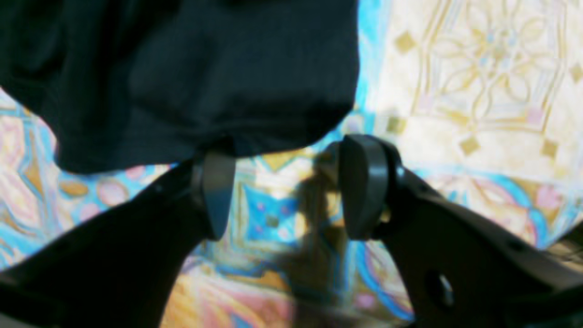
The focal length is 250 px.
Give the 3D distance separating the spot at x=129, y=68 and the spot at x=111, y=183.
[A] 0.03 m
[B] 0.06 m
B

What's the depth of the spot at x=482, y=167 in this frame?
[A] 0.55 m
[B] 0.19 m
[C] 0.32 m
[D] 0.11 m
D

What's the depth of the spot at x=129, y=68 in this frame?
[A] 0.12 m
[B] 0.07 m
A

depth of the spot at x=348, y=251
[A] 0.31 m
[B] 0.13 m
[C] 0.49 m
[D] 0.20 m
B

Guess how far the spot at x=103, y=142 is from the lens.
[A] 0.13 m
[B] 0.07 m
A

